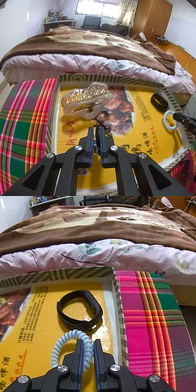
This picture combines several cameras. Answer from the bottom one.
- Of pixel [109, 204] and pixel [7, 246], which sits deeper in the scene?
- Pixel [109, 204].
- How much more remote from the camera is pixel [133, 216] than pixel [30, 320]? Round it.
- 0.71 m.
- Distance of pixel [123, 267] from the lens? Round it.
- 0.43 m.
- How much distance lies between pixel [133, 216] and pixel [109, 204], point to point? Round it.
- 0.74 m.
